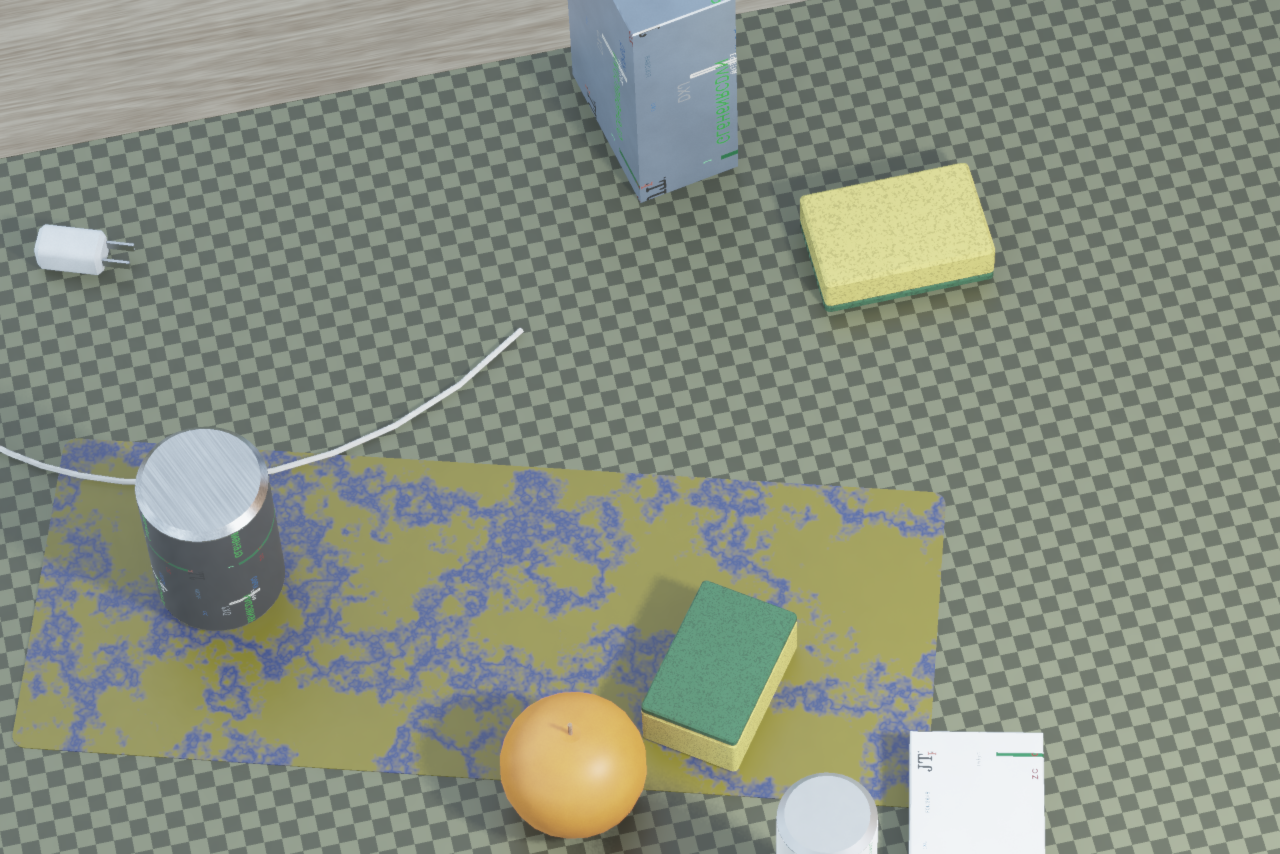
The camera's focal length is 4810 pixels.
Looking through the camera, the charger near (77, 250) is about 2.85 metres away.
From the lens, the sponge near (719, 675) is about 2.67 metres away.
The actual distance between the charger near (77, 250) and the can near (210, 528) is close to 0.28 metres.
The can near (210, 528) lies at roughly 2.64 metres from the camera.
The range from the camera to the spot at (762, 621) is 2.69 metres.
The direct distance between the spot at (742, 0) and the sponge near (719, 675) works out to 1.43 metres.
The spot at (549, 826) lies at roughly 2.62 metres from the camera.
